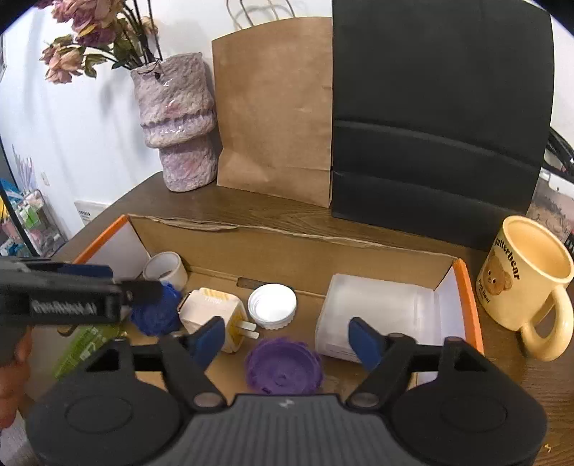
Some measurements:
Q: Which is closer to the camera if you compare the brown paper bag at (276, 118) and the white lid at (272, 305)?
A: The white lid is closer to the camera.
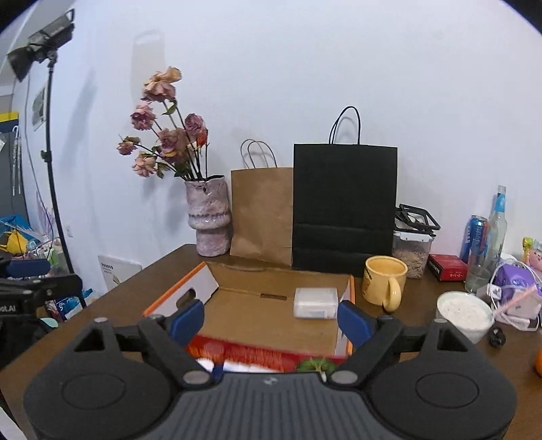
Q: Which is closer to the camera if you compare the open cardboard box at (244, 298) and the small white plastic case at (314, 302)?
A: The small white plastic case is closer to the camera.
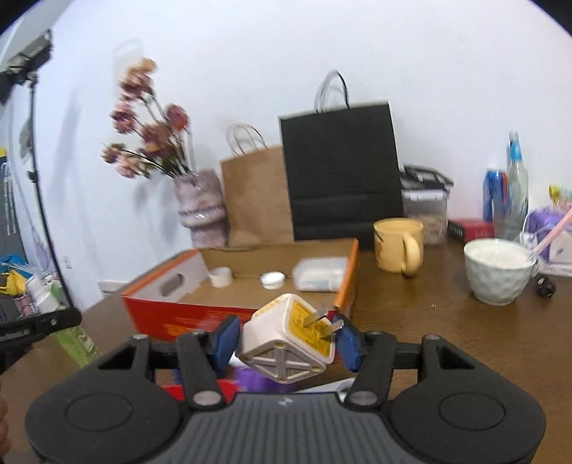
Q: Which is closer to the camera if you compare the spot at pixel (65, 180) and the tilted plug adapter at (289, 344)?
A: The tilted plug adapter at (289, 344) is closer to the camera.
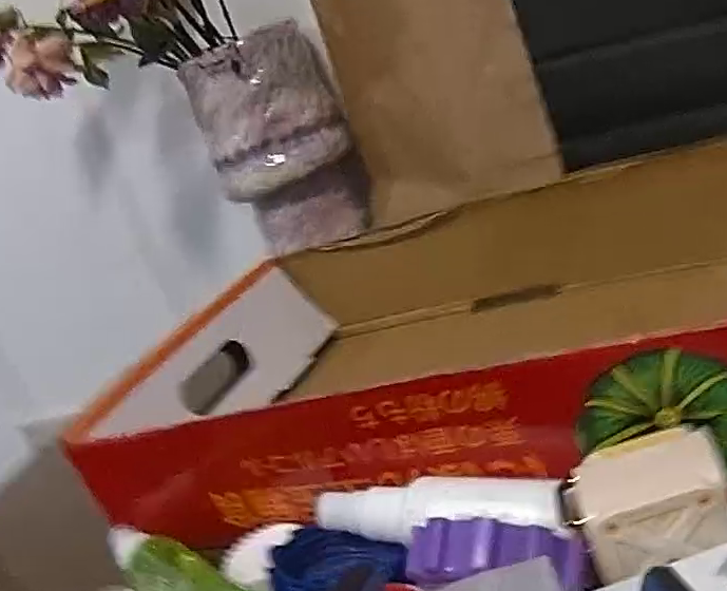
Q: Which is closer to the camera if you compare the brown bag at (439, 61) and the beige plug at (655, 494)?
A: The beige plug is closer to the camera.
